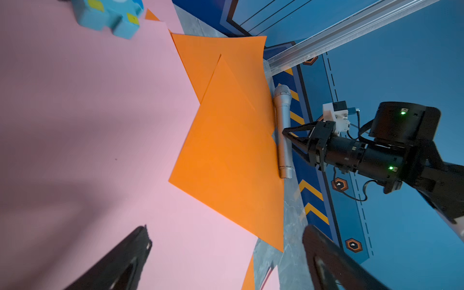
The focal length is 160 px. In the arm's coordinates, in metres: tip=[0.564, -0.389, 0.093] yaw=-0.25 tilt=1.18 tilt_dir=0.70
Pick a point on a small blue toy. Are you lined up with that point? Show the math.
Small blue toy: at (110, 15)
Going straight down, the gripper lands at: (159, 228)
Gap right in the picture ~ -0.074 m
Gap up in the picture ~ 0.135 m
Picture right, in the arm's axes = (cos(yaw), sin(yaw)) = (cos(-0.25), sin(-0.25)) = (0.969, -0.247)
Picture up, in the arm's axes = (-sin(yaw), cos(yaw)) = (0.247, 0.969)
Move = gap right * picture right + gap up * picture up = -0.074 * (0.969, -0.247) + 0.135 * (0.247, 0.969) = (-0.038, 0.149) m
Target = tip + move = (0.564, -0.389) + (-0.038, 0.149) = (0.526, -0.240) m
Length of the move = sqrt((-0.038)**2 + 0.149**2) = 0.154 m
Lined up (within 0.02 m)? 0.154 >= 0.02, so no
